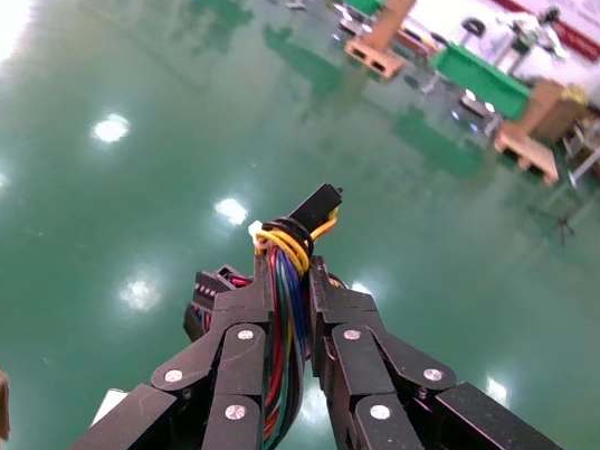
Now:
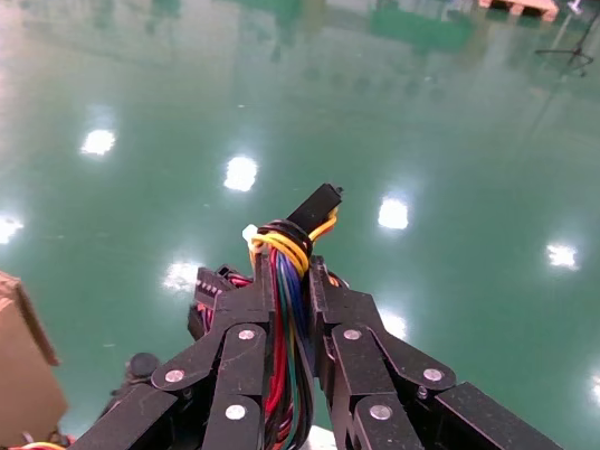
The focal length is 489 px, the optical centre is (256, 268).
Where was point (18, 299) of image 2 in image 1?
out of view
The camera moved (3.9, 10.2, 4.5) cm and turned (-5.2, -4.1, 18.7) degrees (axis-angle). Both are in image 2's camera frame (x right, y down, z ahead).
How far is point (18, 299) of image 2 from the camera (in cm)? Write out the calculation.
Same point in image 1: out of view, so can't triangulate
Depth ≈ 36.9 cm
